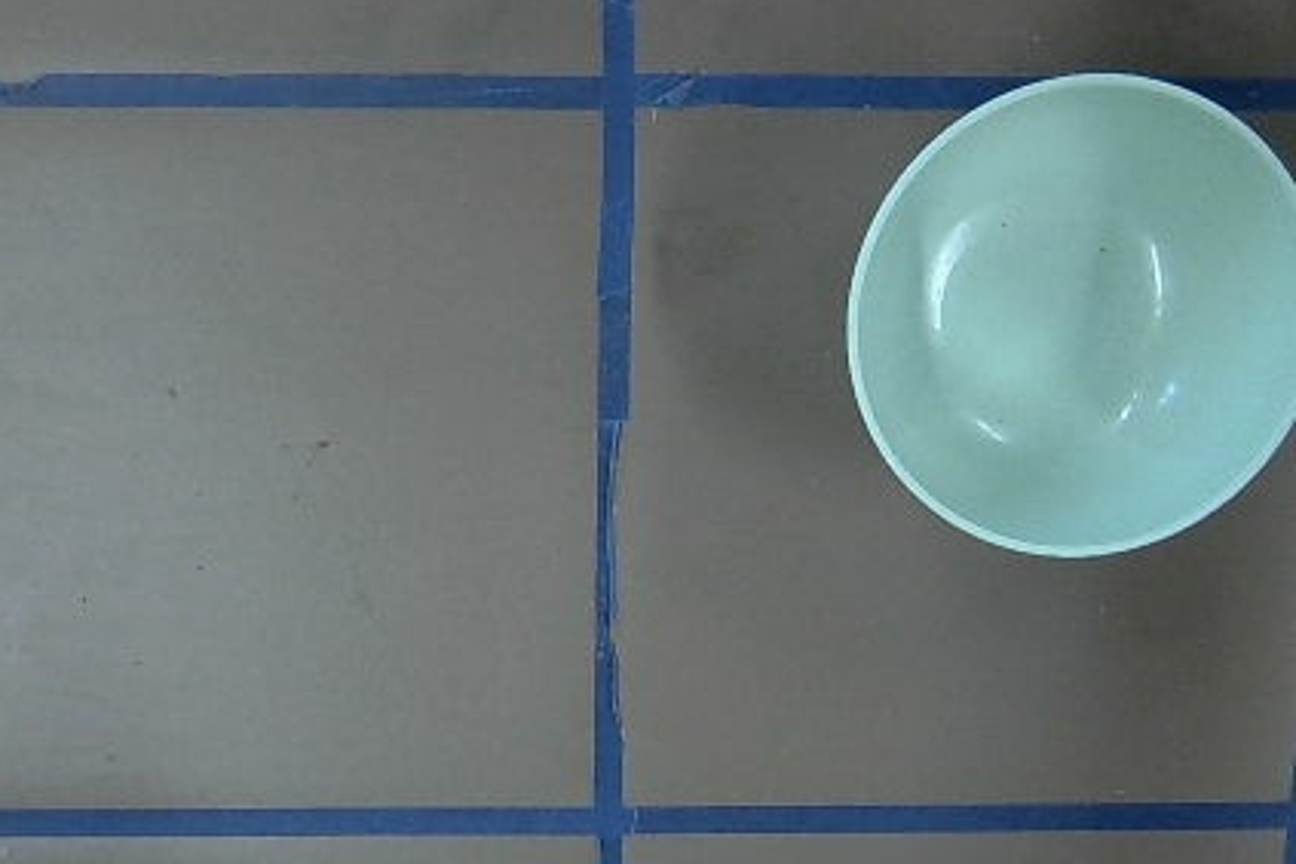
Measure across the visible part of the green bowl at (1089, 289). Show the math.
Real size ~ 13.5 cm
Edge pixels: (1086, 78), (1086, 556)
Size in pixels = 556 - 78 = 478 px
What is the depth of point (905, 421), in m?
0.43
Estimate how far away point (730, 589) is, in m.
0.47
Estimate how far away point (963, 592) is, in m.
0.47
